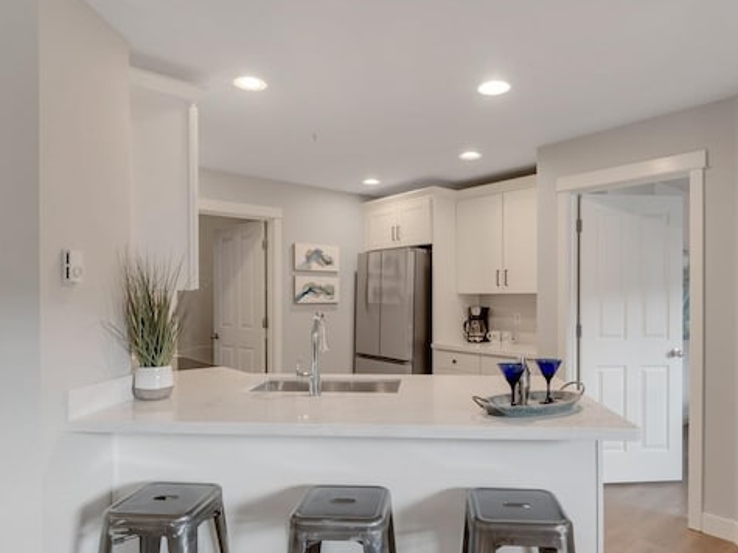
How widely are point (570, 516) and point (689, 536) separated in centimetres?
143

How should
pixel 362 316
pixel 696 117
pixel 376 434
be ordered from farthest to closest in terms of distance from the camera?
pixel 362 316 → pixel 696 117 → pixel 376 434

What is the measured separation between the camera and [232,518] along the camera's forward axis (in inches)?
70.2

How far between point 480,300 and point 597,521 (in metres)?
3.00

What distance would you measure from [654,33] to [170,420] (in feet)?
7.50

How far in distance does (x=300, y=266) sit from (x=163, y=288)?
2418 millimetres

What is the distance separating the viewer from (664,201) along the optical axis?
346 centimetres

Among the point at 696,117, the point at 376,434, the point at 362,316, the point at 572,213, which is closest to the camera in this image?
the point at 376,434

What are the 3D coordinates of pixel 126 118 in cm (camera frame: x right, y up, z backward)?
(-97, 63, -205)

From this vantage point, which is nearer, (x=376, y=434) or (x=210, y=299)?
(x=376, y=434)

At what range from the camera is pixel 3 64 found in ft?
5.12

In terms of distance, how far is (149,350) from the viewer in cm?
194

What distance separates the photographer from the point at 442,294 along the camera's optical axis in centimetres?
433

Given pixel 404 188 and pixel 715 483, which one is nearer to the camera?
pixel 715 483

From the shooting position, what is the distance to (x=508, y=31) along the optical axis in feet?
6.50

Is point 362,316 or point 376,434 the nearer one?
point 376,434

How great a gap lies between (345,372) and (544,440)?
3220 millimetres

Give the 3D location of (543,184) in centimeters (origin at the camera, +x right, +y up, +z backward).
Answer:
(119, 63, -349)

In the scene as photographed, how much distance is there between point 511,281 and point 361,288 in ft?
4.68

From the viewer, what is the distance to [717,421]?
104 inches

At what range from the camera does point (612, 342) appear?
3366 mm

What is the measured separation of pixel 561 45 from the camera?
209cm

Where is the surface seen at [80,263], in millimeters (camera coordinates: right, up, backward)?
(-951, 41, -1671)
